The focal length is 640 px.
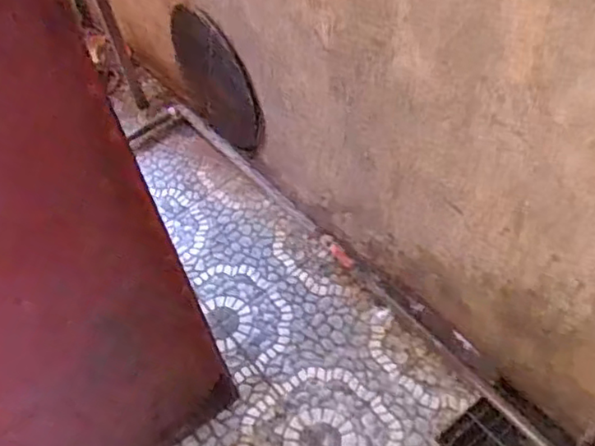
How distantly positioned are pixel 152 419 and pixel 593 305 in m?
0.864

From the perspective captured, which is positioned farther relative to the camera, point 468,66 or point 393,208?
point 393,208

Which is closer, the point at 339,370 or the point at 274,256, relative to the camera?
the point at 339,370

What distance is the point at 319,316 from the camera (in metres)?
1.615

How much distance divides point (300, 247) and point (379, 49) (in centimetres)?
68.6

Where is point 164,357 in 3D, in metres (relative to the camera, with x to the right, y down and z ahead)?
(-0.252, 0.256, 1.224)

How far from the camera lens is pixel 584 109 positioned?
2.887ft

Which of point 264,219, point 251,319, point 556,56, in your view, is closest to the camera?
point 556,56

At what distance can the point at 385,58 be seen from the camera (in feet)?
3.832

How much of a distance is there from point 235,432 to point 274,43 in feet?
2.929

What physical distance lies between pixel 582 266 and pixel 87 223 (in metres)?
0.794

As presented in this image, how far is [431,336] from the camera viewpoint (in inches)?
60.33

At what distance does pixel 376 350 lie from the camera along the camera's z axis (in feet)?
5.052

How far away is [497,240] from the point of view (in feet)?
3.972

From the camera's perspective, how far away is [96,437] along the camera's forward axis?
1279 mm

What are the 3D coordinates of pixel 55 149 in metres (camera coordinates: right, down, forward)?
(-0.333, -0.101, 0.892)

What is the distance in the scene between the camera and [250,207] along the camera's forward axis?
183.1cm

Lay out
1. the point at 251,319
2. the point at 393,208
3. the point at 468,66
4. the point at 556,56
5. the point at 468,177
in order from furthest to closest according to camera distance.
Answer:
the point at 251,319
the point at 393,208
the point at 468,177
the point at 468,66
the point at 556,56

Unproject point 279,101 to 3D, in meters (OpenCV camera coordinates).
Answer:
(-0.045, -0.311, 1.649)

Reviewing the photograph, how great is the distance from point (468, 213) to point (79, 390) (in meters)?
0.806

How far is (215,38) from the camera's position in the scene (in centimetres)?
177.0

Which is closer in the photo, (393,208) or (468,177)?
(468,177)

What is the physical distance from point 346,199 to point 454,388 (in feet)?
1.704
